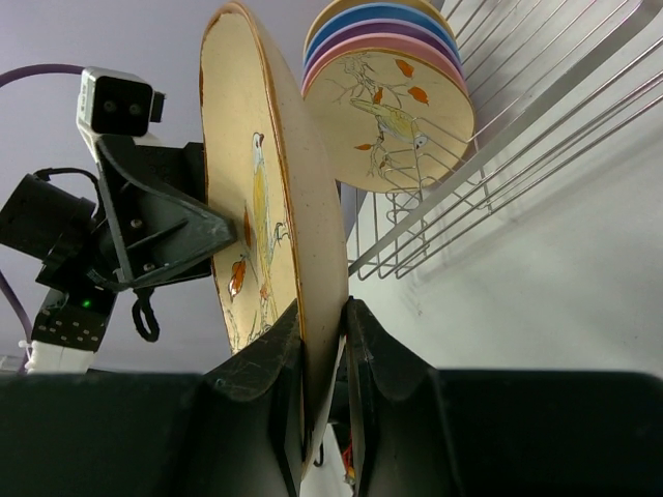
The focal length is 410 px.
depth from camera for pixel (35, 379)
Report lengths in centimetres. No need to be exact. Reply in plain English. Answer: From the lens, pixel (35, 379) is about 3 cm away.
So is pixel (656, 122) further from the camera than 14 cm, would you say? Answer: yes
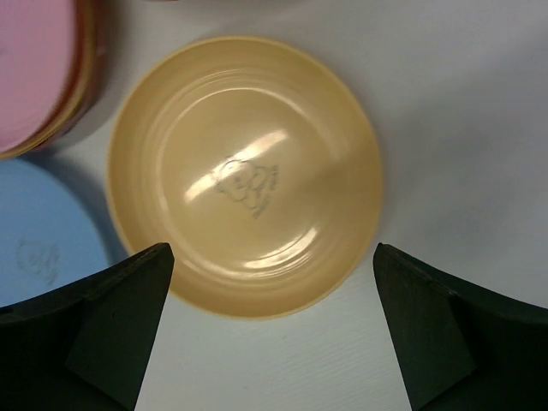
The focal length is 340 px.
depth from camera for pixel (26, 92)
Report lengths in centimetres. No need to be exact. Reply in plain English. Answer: From the lens, pixel (26, 92) is about 25 cm away.
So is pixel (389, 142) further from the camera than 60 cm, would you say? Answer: no
